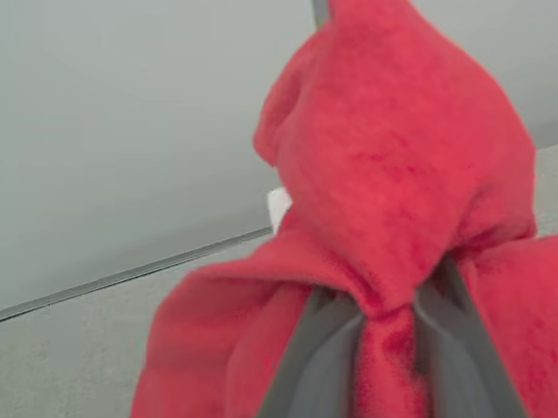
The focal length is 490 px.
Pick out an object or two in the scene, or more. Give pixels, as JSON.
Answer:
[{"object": "garment", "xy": [401, 158]}]

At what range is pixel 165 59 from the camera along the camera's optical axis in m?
0.589

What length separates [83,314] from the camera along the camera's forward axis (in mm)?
424

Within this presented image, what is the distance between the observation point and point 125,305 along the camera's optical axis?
41.8 centimetres

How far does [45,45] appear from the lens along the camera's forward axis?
22.05 inches

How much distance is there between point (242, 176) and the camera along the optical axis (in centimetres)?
73.1

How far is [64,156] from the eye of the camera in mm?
660

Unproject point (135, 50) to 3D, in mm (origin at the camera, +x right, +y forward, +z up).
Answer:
(-152, 578, 172)

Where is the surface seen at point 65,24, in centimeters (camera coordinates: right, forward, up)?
(-21.0, 54.8, 18.6)

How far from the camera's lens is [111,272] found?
2.684 ft

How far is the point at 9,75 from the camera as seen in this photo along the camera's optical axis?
1.897 ft

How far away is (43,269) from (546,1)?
31.60 inches
